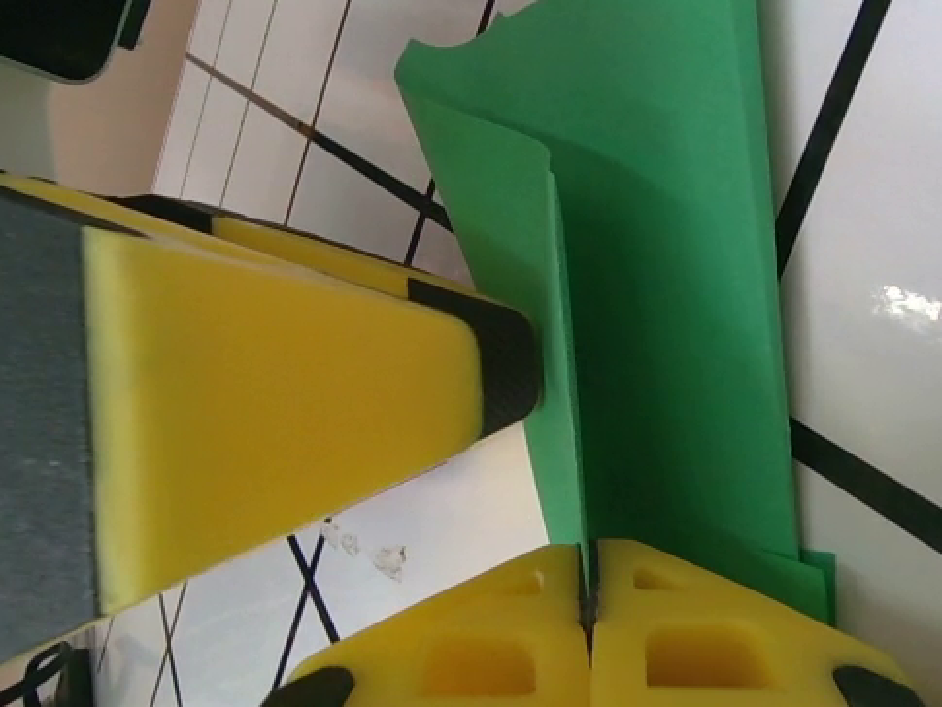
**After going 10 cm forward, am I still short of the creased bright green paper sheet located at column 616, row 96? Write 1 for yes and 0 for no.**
0

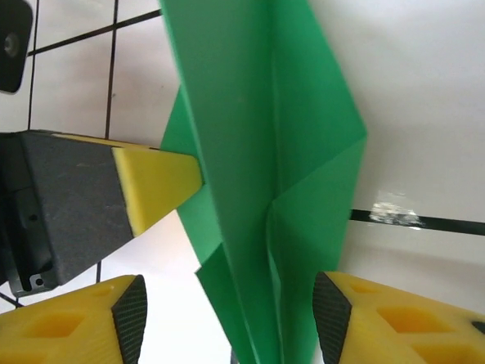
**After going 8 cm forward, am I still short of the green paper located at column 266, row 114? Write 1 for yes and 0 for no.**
0

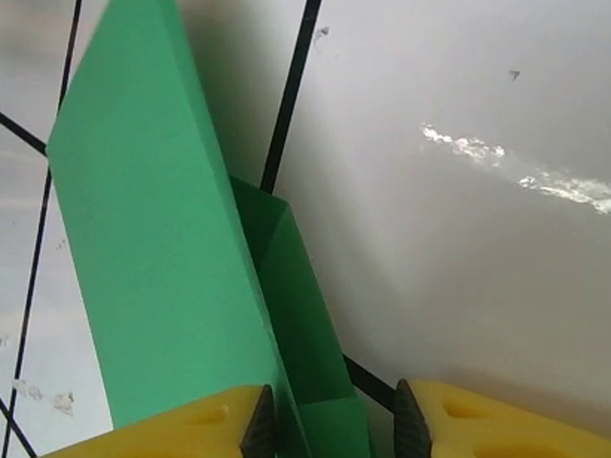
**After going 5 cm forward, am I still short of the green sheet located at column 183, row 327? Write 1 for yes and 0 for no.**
0

